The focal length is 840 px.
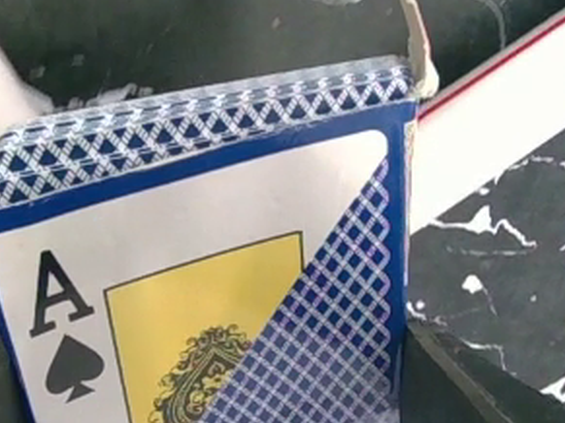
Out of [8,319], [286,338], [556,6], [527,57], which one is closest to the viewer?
[8,319]

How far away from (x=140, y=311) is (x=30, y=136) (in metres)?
0.03

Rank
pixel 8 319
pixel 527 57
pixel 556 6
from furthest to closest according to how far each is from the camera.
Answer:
pixel 556 6, pixel 527 57, pixel 8 319

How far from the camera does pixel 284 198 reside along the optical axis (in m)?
0.12

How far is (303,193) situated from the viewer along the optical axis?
12.3 centimetres

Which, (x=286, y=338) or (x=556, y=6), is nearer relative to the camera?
(x=286, y=338)

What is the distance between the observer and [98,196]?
111 millimetres

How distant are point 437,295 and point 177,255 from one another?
15.2 cm

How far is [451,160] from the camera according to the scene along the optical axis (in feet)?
0.68

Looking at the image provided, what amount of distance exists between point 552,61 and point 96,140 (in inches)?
5.46

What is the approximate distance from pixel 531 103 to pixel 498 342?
9.5cm

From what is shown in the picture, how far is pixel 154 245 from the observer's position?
0.12 meters

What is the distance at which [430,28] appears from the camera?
0.22 metres

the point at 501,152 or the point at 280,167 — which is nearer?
the point at 280,167

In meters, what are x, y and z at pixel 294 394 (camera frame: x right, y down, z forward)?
(0.002, 0.030, 0.139)

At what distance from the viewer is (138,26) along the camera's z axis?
0.625ft

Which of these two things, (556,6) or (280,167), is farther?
(556,6)

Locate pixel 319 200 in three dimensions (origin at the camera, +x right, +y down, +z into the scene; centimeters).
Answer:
(0.5, -0.2, 12.5)

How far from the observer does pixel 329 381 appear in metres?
0.14

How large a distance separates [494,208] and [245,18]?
0.10m

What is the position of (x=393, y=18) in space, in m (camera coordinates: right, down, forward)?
(0.028, -0.049, 0.216)

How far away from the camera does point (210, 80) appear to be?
0.20 m

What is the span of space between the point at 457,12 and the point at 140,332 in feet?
0.45
